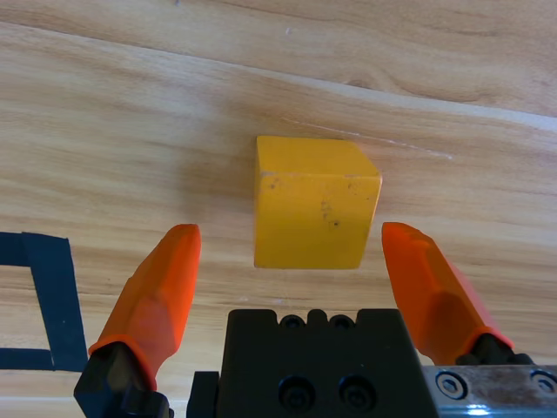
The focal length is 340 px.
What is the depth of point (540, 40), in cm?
12.8
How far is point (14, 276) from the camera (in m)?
0.167
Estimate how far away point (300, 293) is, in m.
0.188
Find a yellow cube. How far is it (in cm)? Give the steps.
Pixel: (313, 203)
Endpoints: (255, 202), (376, 203)
Apparent size = sqrt((376 - 255)**2 + (203 - 202)**2) = 121 px
True size ~ 4.0 cm
Depth = focal length * true size / apparent size = 340 * 4.0 / 121 = 11.2 cm
